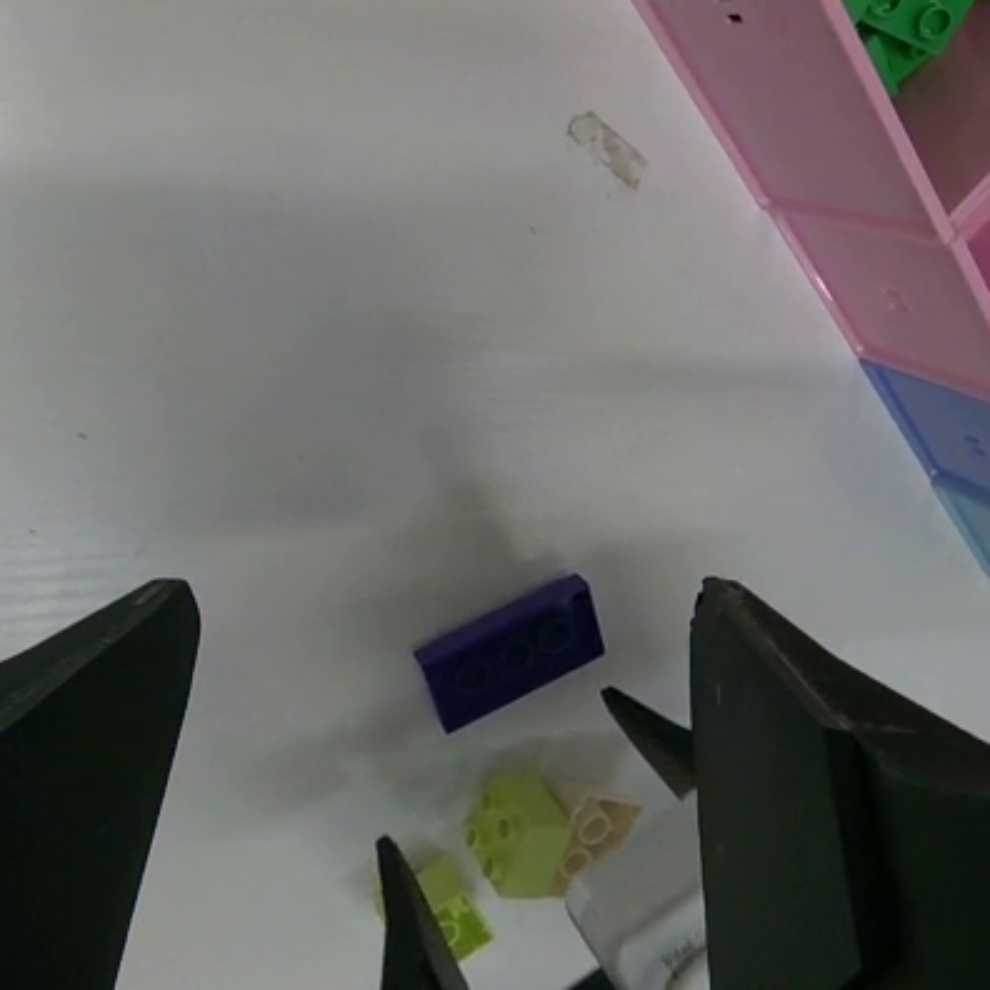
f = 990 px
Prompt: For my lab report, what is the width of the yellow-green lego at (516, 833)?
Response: about 3.7 cm

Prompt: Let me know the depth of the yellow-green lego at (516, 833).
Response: about 34.2 cm

